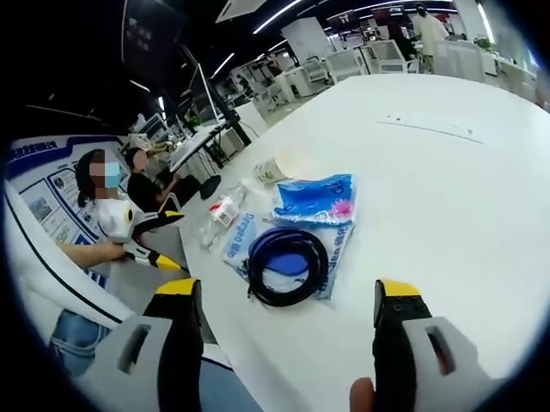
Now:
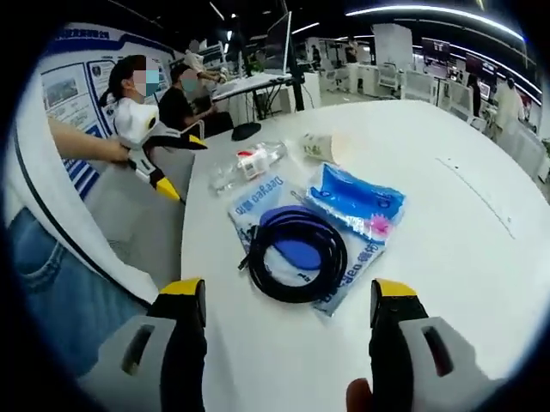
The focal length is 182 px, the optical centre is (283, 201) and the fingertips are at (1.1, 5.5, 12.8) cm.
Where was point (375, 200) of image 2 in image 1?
[329, 191]
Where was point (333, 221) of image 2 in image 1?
[303, 225]
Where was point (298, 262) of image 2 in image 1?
[289, 271]
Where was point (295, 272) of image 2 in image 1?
[291, 280]
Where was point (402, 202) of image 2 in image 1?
[351, 181]
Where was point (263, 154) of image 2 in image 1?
[229, 201]
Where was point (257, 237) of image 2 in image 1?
[250, 267]
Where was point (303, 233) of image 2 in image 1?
[284, 247]
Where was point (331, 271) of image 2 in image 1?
[317, 265]
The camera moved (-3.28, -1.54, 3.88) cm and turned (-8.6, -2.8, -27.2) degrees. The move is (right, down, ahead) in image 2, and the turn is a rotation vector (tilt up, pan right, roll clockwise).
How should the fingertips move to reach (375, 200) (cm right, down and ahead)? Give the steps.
Same point in image 1: (329, 191)
Lens distortion: too large to triangulate
Depth by eye ≈ 21.6 cm
Right of the camera ≈ 11.9 cm
Down from the camera ≈ -0.1 cm
Offset = (right, down, depth) - fingertips = (11.9, -0.1, 21.6) - (1.1, 5.5, 12.8) = (10.8, -5.6, 8.8) cm
Would closing now pinch that exact spot? no
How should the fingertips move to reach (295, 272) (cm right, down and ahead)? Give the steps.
Same point in image 1: (291, 280)
Lens distortion: too large to triangulate
Depth by eye ≈ 19.6 cm
Right of the camera ≈ 1.3 cm
Down from the camera ≈ 8.2 cm
Offset = (right, down, depth) - fingertips = (1.3, 8.2, 19.6) - (1.1, 5.5, 12.8) = (0.2, 2.7, 6.8) cm
Would closing now pinch that exact spot? no
